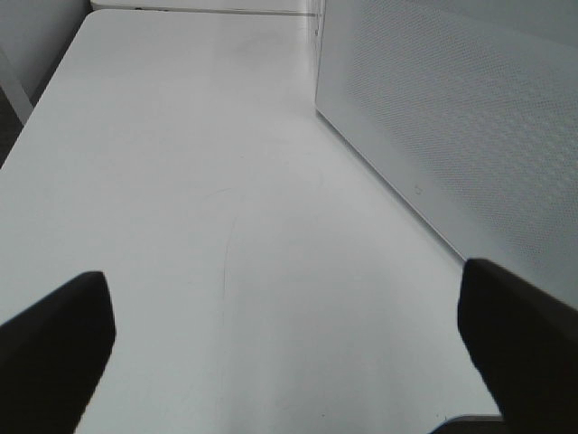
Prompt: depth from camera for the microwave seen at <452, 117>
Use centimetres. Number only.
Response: 34.5

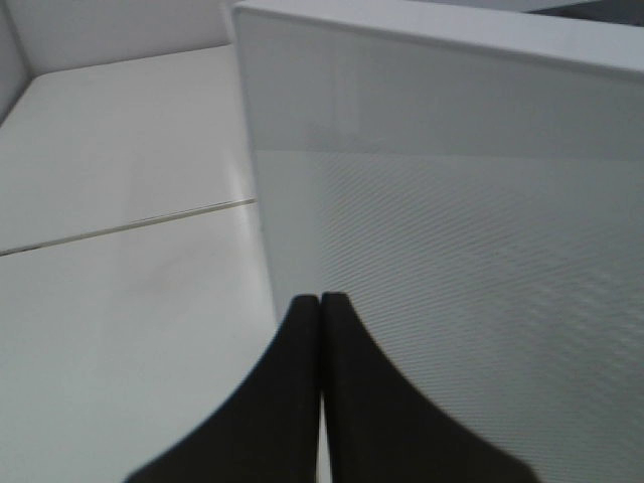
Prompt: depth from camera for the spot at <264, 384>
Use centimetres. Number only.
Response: 8.0

